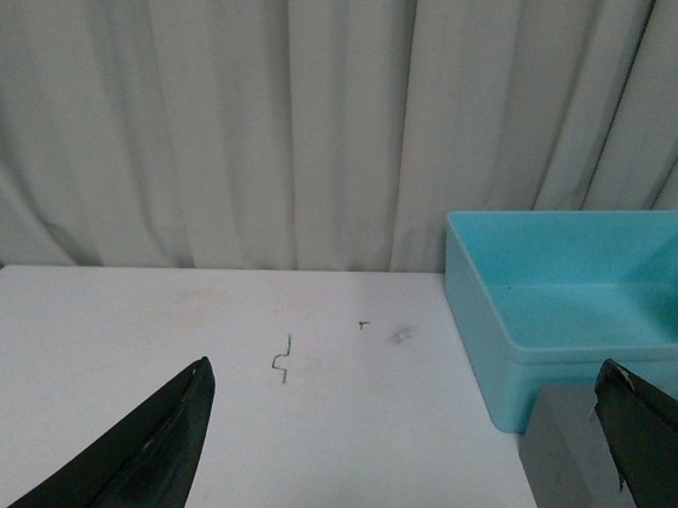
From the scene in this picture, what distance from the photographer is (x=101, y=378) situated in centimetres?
44.8

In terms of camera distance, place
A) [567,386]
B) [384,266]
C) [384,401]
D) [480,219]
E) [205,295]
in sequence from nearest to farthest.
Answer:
1. [567,386]
2. [384,401]
3. [480,219]
4. [205,295]
5. [384,266]

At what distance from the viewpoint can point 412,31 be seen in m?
0.451

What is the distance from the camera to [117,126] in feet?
1.620

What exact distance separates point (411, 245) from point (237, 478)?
0.332 metres

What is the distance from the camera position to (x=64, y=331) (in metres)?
0.508

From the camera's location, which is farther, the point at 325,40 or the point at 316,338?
the point at 316,338

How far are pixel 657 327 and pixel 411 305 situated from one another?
27.3 cm

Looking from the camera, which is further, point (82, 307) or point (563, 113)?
point (82, 307)

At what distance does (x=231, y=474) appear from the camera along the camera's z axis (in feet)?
1.163

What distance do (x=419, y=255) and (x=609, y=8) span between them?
31.4 cm

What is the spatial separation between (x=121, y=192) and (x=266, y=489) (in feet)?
1.207

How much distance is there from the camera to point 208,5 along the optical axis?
428 mm

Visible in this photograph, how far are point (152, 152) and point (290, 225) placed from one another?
17.1 cm

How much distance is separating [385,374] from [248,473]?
155mm

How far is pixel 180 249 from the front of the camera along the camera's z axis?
0.602 metres

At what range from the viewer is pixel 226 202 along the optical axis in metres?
0.543

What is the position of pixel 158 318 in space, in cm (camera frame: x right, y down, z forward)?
(-20.1, 7.2, 52.7)

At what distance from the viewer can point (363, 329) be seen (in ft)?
1.659

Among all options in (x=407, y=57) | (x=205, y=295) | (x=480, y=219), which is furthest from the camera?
(x=205, y=295)

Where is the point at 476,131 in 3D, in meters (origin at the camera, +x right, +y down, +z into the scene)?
(0.143, -0.128, 0.486)

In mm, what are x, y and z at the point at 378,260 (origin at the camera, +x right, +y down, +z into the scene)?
(50, 8, 596)
